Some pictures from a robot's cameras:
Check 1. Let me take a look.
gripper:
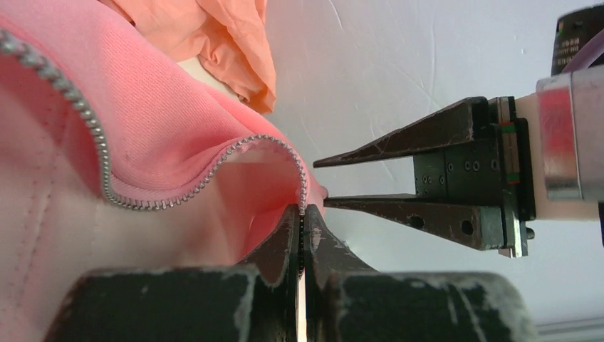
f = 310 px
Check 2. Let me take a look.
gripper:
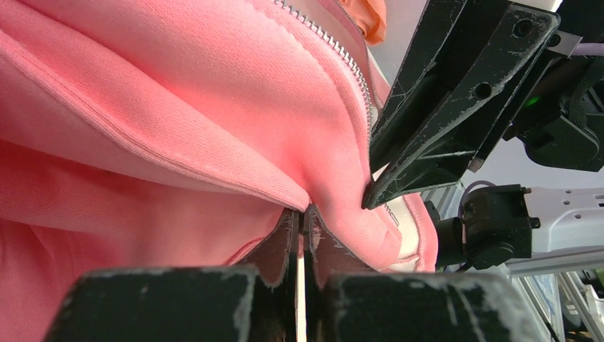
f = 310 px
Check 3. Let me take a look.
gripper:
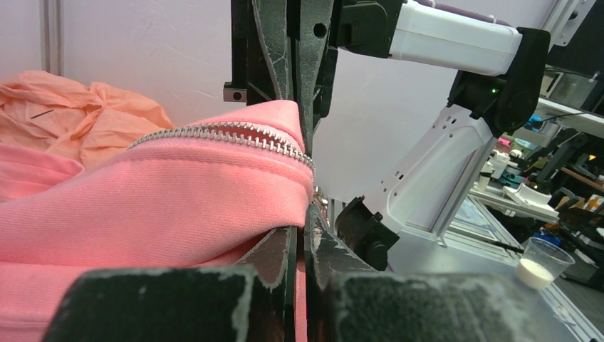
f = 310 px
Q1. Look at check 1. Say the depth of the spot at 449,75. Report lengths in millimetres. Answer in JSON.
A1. {"estimate_mm": 444}

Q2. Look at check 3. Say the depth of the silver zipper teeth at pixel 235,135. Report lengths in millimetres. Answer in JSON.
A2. {"estimate_mm": 115}

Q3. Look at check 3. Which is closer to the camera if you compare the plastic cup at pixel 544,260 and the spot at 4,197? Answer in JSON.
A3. {"estimate": "spot at 4,197"}

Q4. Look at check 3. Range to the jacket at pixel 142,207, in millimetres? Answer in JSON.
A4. {"estimate_mm": 110}

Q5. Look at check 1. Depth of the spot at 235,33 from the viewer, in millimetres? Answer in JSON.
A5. {"estimate_mm": 357}

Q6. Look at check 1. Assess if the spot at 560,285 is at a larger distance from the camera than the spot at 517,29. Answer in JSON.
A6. {"estimate": true}

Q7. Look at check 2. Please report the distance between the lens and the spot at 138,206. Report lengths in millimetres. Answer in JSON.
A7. {"estimate_mm": 147}

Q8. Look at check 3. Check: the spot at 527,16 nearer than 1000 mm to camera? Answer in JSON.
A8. {"estimate": true}

